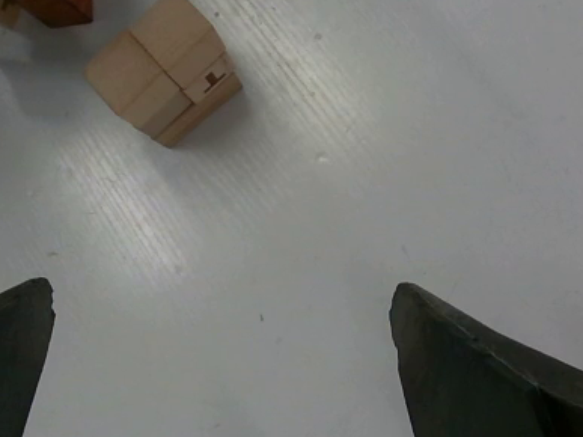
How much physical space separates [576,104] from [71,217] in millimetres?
298

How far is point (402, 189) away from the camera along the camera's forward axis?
1.116 feet

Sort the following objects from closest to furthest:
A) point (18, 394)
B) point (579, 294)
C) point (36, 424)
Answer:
point (18, 394) < point (579, 294) < point (36, 424)

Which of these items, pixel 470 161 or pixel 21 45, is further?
pixel 21 45

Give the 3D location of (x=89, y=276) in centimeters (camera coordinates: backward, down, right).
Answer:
(-35.6, 3.6, -12.5)

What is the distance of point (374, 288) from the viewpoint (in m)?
0.34

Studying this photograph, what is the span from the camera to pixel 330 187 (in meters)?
0.34

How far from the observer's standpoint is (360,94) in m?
0.34

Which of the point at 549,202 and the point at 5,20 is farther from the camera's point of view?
the point at 5,20

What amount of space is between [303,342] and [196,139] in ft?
0.44

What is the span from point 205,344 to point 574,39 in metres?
0.27

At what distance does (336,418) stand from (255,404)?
0.05 meters

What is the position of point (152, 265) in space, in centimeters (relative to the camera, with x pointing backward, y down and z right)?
(-35.2, 2.9, -8.4)

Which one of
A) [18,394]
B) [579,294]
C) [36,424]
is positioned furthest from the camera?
[36,424]

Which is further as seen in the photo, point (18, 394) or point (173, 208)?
point (173, 208)

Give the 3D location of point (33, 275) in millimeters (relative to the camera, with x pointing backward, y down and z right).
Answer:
(-360, 36, -162)

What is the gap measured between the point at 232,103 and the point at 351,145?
0.07 meters

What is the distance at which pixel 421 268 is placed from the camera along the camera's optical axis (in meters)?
0.34

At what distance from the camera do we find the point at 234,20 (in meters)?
0.35

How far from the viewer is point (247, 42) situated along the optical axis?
0.35 metres

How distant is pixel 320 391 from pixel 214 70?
0.19 metres

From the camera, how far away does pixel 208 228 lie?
0.35 meters

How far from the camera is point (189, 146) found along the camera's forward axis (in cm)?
35.4
